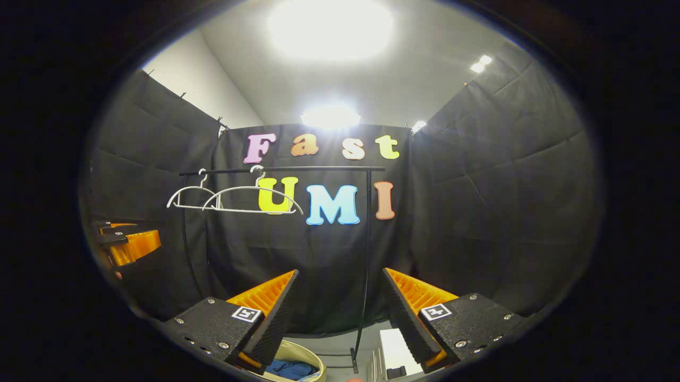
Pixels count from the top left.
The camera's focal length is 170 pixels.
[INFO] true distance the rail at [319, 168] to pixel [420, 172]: 87 centimetres
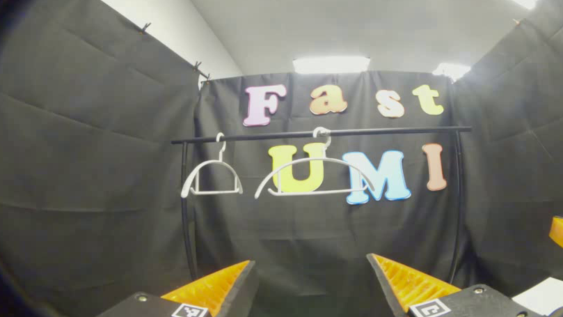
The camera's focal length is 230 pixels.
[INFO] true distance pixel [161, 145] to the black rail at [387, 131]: 117 centimetres
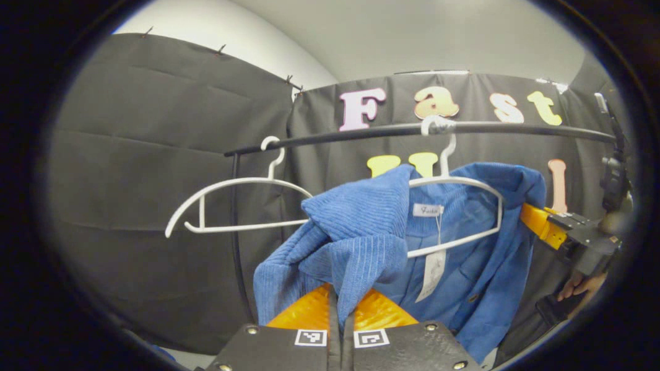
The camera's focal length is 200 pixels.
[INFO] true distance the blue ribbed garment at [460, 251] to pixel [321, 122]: 112 centimetres
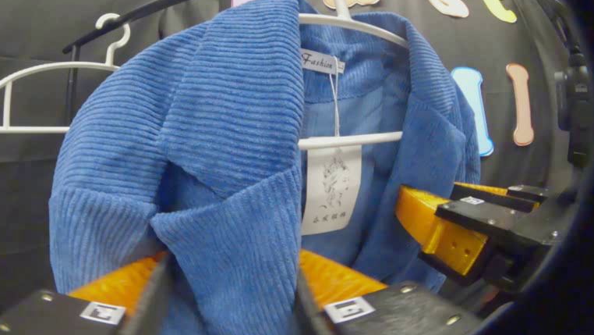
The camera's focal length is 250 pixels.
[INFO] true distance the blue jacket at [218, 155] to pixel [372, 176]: 15 centimetres
